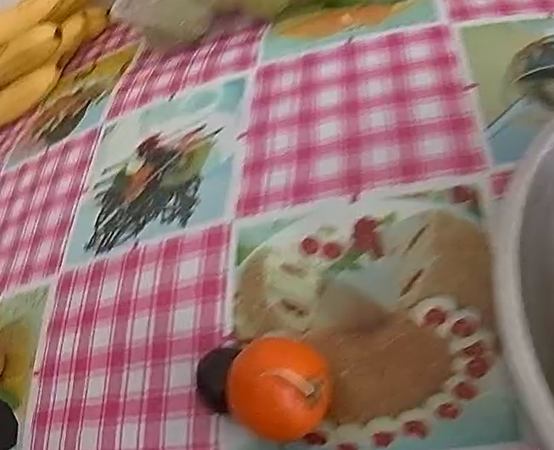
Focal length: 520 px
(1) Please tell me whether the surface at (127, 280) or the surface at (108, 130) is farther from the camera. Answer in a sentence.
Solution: The surface at (108, 130) is deeper.
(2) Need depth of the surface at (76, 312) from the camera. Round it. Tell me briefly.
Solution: About 28cm.
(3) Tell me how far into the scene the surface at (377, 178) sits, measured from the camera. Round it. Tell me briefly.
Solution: Approximately 25cm.
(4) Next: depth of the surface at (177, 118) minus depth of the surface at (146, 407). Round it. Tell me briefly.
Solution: 12cm more distance.
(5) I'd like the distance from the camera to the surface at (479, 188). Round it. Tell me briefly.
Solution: Maybe 22cm.
